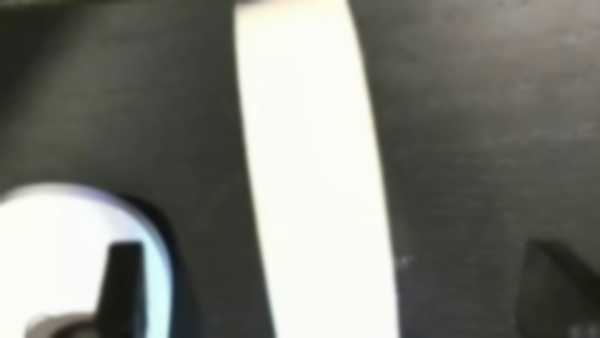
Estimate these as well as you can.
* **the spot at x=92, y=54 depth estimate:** 23 centimetres.
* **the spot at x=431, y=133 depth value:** 24 centimetres.
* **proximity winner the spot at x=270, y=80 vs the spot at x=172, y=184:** The spot at x=270, y=80.
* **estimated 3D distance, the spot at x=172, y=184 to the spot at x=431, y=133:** 8 centimetres.
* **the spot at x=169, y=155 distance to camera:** 24 centimetres.
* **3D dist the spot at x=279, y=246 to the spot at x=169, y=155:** 10 centimetres.
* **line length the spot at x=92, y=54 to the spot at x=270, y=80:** 10 centimetres.
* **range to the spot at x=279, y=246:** 15 centimetres.
